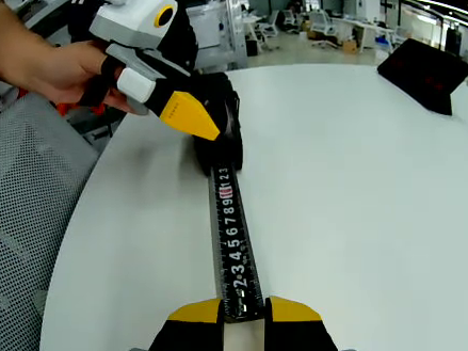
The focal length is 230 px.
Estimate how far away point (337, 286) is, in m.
0.132
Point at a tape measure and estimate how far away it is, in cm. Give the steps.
Position in the image: (234, 255)
Opposite edges: (213, 246), (249, 239)
Span in pixels = √((249 - 213)² + (246 - 239)²) = 37 px
Real span ≈ 2.3 cm
Distance from the camera = focal length × real span / span in pixels = 230 × 2.3 / 37 = 14.3 cm
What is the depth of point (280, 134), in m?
0.261
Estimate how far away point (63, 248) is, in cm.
16.7
